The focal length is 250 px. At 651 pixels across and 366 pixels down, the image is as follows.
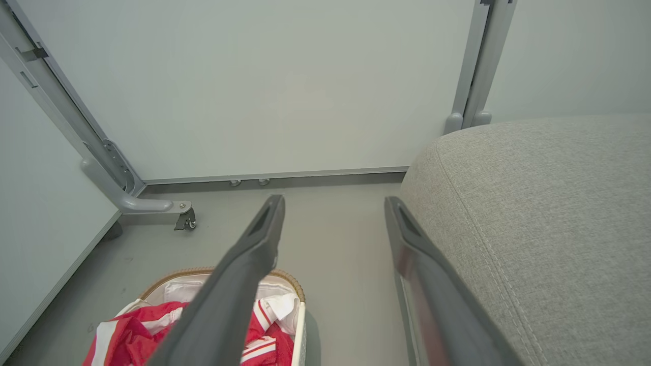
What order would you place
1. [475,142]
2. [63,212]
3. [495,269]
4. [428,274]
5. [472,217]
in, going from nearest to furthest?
[428,274]
[495,269]
[472,217]
[475,142]
[63,212]

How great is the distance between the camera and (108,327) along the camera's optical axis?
334 mm

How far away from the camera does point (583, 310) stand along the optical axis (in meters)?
0.166

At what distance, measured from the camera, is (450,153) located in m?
0.339

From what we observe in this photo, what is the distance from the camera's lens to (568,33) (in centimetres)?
48.3

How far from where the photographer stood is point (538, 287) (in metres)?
0.189

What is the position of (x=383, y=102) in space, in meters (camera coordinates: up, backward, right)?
(0.193, -0.605, 0.141)

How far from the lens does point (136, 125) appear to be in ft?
2.185

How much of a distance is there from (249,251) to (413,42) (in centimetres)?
57.8

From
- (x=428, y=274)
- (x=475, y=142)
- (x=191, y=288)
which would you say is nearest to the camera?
(x=428, y=274)

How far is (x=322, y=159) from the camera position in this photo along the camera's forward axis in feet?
2.372

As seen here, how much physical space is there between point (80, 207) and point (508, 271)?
0.847 metres

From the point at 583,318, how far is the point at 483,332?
19.1 cm

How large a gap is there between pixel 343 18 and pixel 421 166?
346 mm

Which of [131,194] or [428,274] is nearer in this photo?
[428,274]

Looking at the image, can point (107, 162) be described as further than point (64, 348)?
Yes

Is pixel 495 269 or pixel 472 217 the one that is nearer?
pixel 495 269

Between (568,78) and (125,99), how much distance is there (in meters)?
1.068

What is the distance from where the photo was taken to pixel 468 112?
610mm

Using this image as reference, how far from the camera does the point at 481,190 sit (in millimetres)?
272

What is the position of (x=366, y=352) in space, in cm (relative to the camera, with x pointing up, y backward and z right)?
(-31.3, -45.0, 7.5)

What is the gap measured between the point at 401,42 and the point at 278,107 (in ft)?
1.033

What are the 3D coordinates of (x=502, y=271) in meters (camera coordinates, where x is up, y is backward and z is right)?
(-0.078, -0.211, 0.153)
